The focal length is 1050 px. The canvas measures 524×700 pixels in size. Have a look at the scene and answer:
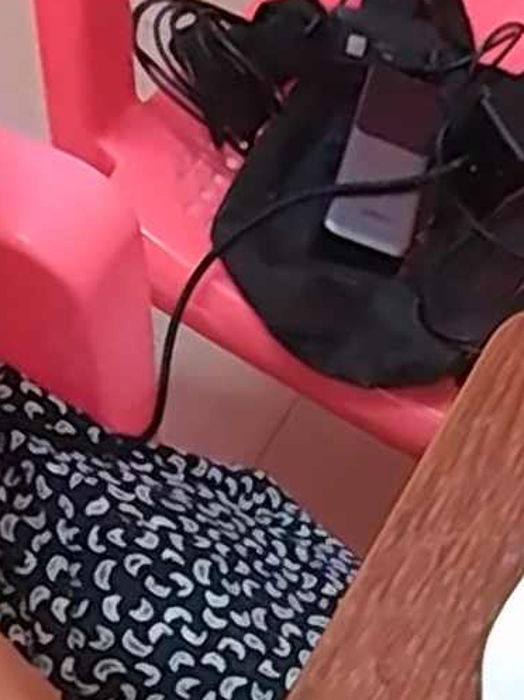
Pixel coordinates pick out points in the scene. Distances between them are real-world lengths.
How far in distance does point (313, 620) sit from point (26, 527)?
0.470ft

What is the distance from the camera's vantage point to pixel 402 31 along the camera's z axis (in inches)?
27.71

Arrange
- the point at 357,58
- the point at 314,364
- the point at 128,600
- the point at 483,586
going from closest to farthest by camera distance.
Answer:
1. the point at 483,586
2. the point at 128,600
3. the point at 314,364
4. the point at 357,58

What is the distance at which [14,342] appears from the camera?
501 millimetres

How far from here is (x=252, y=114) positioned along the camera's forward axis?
2.208ft

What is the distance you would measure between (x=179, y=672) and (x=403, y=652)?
0.445 feet

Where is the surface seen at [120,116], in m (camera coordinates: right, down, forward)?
(-0.085, -0.137, 0.665)

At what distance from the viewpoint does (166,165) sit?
66.8 cm

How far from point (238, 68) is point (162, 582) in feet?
1.097

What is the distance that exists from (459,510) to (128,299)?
18.5 centimetres

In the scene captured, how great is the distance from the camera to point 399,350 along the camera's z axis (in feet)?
1.967

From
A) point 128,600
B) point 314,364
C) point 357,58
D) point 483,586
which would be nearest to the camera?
point 483,586

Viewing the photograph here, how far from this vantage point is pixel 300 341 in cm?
61.6

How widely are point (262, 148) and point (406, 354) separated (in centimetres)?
18.9

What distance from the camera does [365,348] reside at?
23.79 inches

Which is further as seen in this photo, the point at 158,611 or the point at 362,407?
the point at 362,407

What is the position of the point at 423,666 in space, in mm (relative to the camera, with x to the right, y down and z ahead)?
(54, 105, 337)

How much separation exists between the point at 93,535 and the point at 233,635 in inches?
2.98

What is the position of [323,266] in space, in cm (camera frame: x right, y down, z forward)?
(3.5, -4.6, 61.9)

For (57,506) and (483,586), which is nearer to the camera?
(483,586)

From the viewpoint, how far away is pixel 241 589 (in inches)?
18.70

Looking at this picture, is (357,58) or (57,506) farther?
(357,58)

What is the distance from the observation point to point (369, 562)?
0.351 meters
